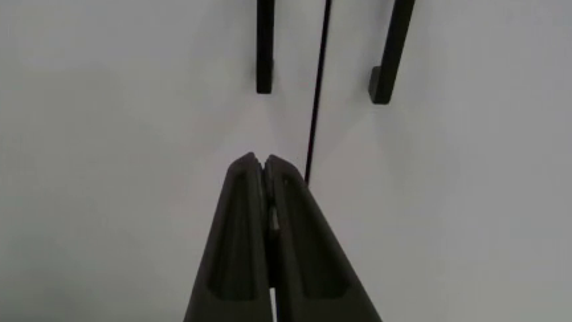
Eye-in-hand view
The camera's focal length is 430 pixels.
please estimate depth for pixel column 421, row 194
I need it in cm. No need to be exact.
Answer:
38 centimetres
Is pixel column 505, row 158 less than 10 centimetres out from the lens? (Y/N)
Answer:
N
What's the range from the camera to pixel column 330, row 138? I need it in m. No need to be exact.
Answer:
0.34 metres
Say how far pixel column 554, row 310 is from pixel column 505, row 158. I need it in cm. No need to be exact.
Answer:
23 centimetres
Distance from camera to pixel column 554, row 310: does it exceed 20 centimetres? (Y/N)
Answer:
Y
